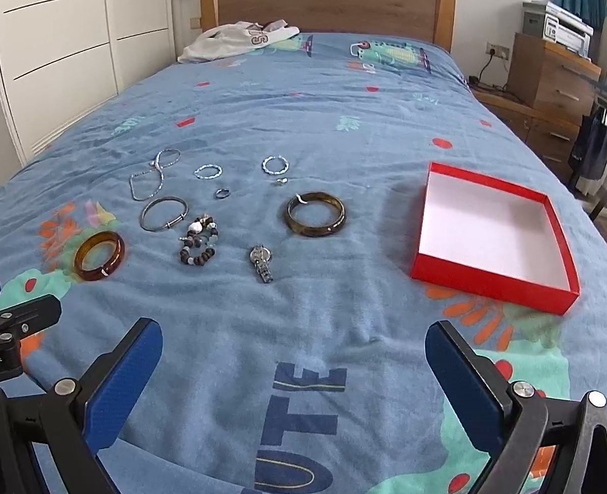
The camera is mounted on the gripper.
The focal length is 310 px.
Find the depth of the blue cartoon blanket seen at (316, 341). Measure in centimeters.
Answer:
26.4 cm.
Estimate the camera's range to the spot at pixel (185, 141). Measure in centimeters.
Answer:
53.3 cm.
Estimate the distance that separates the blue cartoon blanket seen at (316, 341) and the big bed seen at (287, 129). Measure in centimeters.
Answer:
43.4 cm.
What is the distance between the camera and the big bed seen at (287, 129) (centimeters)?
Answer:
56.8 cm.
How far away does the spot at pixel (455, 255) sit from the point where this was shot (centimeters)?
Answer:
33.8 cm.
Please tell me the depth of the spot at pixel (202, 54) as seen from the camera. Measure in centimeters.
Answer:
125.0 cm.
